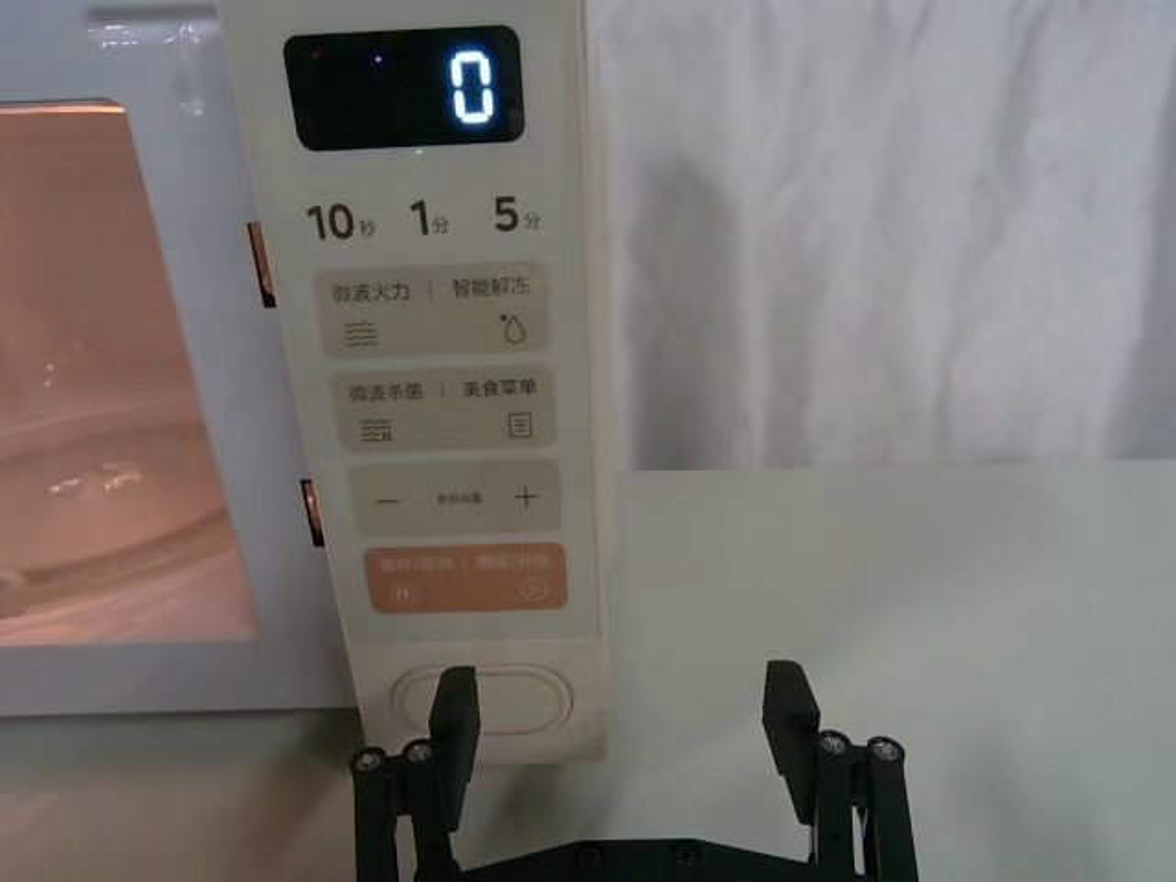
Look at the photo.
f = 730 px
Work out how far the button near (480, 497) is from the camera's viewpoint. 8.0 inches
How long is the button near (480, 497) at its longest point? 2.3 inches
